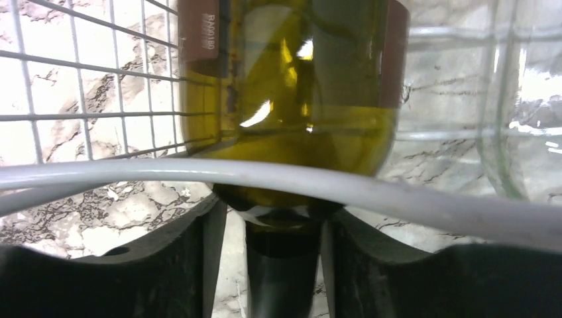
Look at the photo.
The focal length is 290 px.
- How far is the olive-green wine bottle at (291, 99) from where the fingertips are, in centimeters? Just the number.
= 7.7
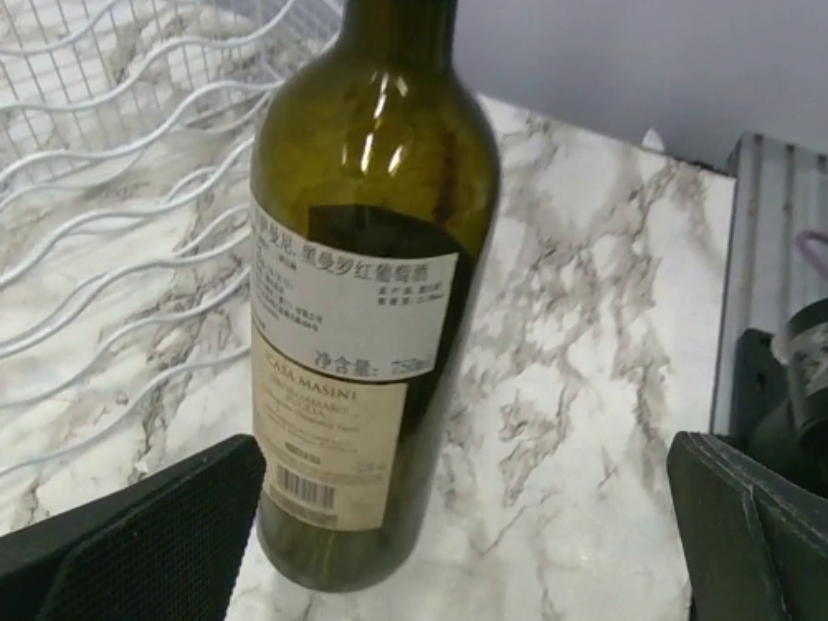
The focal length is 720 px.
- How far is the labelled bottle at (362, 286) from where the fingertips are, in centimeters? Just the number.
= 7.2
